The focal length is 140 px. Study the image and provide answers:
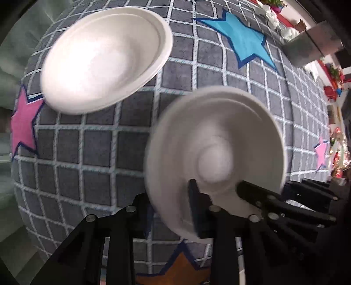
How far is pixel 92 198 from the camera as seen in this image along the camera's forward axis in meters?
0.12

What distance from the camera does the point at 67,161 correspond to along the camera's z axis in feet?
0.37

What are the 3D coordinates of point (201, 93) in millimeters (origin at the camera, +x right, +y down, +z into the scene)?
(22, -43, 100)

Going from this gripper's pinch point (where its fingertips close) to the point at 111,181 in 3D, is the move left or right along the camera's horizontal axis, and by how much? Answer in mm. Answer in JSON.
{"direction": "left", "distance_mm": 62}

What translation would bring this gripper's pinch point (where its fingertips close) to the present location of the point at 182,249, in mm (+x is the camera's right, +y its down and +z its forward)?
(11, 93, 3)

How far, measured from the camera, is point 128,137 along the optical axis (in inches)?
4.77

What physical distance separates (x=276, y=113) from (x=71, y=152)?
0.27 meters

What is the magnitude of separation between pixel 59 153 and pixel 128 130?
0.09 metres

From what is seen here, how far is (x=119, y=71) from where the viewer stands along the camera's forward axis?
0.380 feet

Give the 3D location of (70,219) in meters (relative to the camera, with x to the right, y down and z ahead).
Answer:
(-0.130, 0.090, 0.112)

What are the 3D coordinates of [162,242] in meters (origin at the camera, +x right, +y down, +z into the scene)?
(-0.012, 0.107, 0.124)

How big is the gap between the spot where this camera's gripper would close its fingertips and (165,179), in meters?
0.03

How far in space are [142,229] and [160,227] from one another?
7.1 cm

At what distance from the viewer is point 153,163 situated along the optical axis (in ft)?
0.32

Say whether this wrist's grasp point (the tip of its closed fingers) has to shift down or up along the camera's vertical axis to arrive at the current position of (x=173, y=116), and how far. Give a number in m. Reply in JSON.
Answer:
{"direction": "up", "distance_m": 0.059}

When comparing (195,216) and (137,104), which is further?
(137,104)

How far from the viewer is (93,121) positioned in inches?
4.53

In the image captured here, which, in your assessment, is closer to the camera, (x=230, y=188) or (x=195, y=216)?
(x=195, y=216)

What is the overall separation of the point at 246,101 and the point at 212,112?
0.04 metres

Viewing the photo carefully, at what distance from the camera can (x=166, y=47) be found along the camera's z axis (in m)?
0.11

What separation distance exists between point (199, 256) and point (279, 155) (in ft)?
0.54

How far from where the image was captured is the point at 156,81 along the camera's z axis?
0.402ft

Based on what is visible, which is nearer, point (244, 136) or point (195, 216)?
point (195, 216)

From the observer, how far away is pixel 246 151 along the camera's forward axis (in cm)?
13.1

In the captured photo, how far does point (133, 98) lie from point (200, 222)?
118 millimetres
